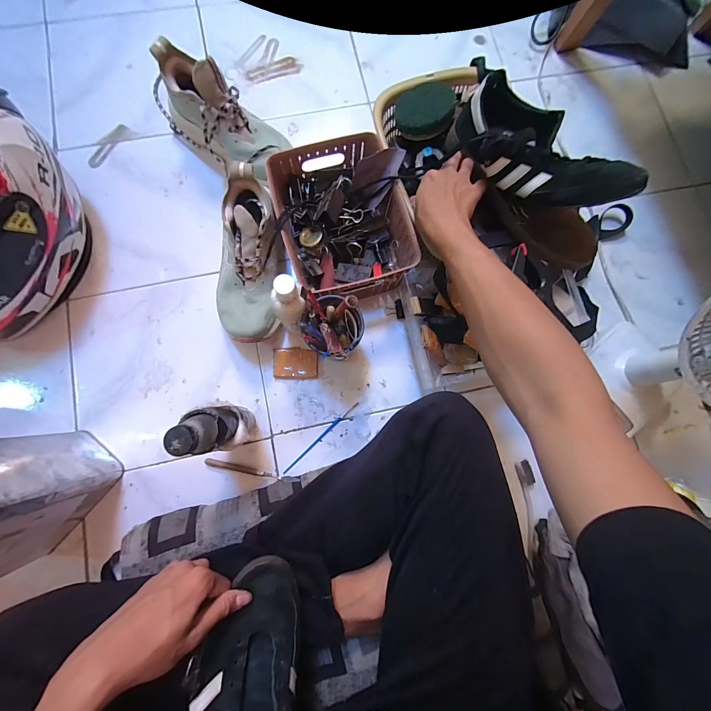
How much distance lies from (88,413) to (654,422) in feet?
3.059

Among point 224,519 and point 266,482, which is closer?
point 224,519

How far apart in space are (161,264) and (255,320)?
0.234 m

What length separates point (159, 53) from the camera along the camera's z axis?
485 mm

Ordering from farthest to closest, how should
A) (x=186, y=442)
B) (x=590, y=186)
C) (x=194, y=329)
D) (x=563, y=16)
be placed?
(x=563, y=16) → (x=194, y=329) → (x=590, y=186) → (x=186, y=442)

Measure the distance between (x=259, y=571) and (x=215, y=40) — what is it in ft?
3.159

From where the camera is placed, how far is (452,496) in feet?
1.156

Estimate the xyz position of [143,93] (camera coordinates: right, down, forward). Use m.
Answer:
(-0.416, -0.514, 0.616)

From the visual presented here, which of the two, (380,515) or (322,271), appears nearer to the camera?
(380,515)

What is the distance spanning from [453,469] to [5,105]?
2.479 ft

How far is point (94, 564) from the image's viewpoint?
0.465 metres

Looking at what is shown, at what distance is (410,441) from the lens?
0.379m

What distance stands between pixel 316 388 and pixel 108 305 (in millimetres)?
385

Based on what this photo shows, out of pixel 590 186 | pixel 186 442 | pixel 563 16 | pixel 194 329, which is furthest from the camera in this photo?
pixel 563 16

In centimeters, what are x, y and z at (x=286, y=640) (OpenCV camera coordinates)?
(-7.2, 29.8, 32.7)

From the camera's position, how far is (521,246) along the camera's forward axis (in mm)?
445

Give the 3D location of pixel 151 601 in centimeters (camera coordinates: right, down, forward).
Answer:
(-18.8, 22.7, 28.9)

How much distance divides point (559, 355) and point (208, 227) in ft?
1.946

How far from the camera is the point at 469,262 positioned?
13.83 inches

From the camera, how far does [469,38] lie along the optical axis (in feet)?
2.162

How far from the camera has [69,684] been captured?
0.784 feet

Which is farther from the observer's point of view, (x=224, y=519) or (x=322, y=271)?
(x=322, y=271)

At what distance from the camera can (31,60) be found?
625mm
